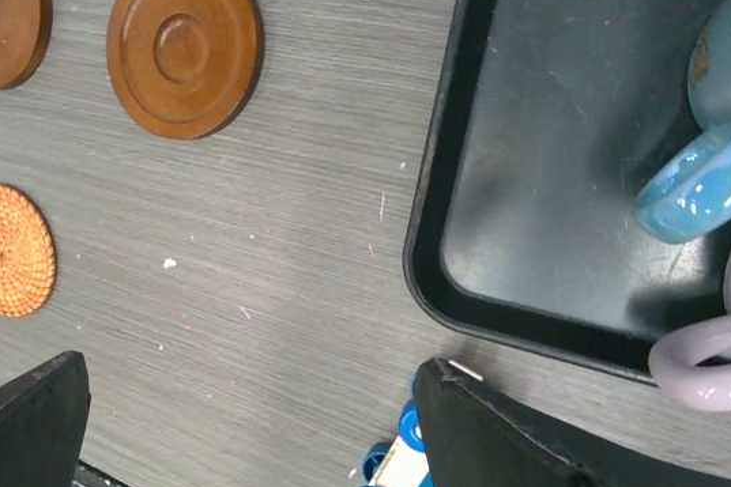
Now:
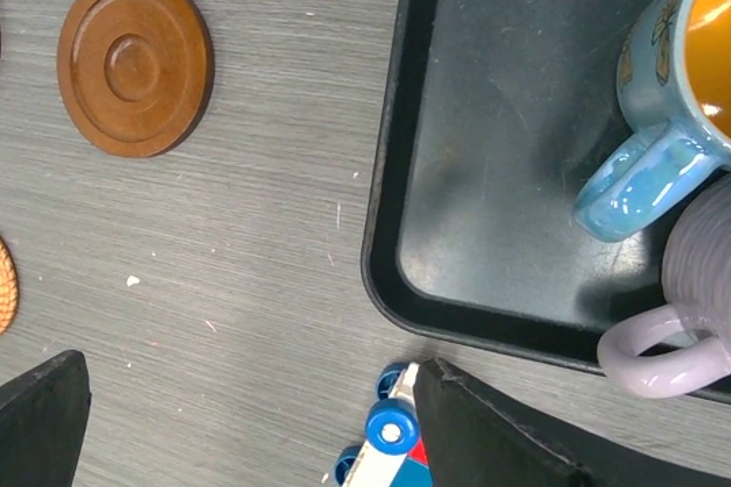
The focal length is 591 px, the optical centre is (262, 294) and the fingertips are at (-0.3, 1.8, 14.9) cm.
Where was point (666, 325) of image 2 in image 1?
[725, 337]
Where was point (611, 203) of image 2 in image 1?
[678, 202]
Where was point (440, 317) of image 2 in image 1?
[482, 316]
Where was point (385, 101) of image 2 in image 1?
[439, 90]
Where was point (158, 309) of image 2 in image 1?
[193, 293]
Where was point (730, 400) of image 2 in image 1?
out of view
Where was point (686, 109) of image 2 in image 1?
out of view
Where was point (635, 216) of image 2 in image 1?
[703, 217]
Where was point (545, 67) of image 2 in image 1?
[610, 59]
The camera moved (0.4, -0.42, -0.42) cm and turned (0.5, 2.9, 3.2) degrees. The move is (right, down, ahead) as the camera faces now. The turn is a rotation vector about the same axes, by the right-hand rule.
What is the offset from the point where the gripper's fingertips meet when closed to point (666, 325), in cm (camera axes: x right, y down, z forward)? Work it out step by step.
Same point in image 1: (725, 337)
Lens distortion: small, but there's too little parallax to triangulate reliably
Estimated depth ≈ 27.0 cm
Right of the camera ≈ 18.7 cm
Down from the camera ≈ 1.5 cm
From the fingertips = (right, down, depth) − fingertips = (18.7, 1.5, 27.0) − (-0.3, 1.8, 14.9) = (19.0, -0.3, 12.1) cm
Between the fingers? no
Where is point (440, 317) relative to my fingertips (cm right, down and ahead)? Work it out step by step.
Same point in image 1: (482, 316)
Lens distortion: small
Corrected for the turn = (482, 316) rotated by (-0.5, -2.9, -3.2) degrees = (450, 309)
Shift in x = 450 − 440 = 10 px
Pixels from centre = 450 − 262 = 188 px
Depth = (focal length × move right − pixels from centre × move ahead) / shift = (591 × 0.4 − 188 × (-0.42)) / 10 = (236.4 − (-78.96)) / 10 = 315.36 / 10 = 31.5 cm
Right of the camera = (x − centre x) × depth / focal length = (440 − 262) × 31.5 / 591 = 9.5 cm
Down from the camera = (y − centre y) × depth / focal length = (317 − 294) × 31.5 / 591 = 1.2 cm
From the fingertips = (right, down, depth) − fingertips = (9.5, 1.2, 31.5) − (-0.3, 1.8, 14.9) = (9.8, -0.6, 16.6) cm
Between the fingers? no
